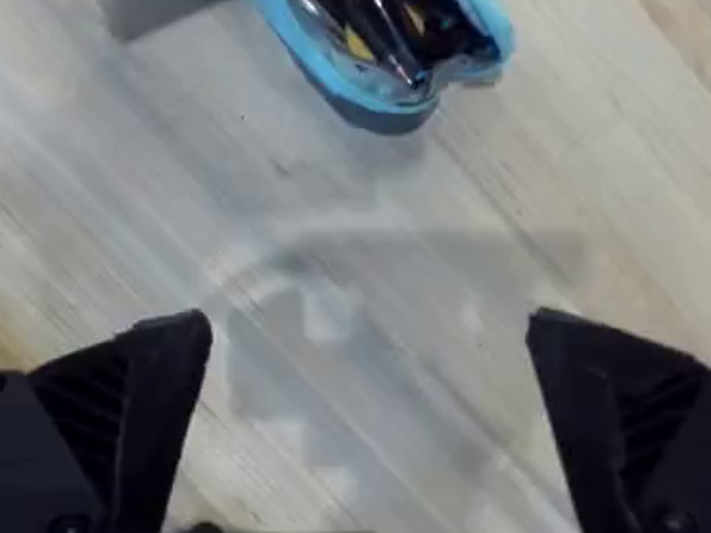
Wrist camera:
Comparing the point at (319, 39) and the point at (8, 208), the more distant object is the point at (8, 208).
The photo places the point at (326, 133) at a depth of thirty-nine centimetres.
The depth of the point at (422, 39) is thirty-six centimetres.
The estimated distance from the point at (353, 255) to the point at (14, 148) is twenty centimetres.
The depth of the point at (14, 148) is thirty-nine centimetres.
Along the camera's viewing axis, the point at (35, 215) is thirty-nine centimetres out.
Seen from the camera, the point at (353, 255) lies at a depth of forty centimetres.
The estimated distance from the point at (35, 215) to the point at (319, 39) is nineteen centimetres.
